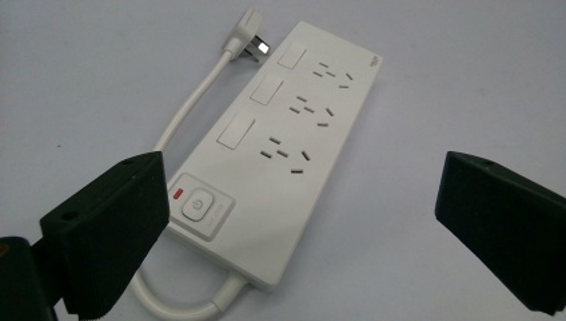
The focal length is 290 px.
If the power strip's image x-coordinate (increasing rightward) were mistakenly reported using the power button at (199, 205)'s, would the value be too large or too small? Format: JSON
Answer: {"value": "too small"}
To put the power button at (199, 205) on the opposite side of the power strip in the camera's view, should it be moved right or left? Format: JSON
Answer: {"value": "right"}
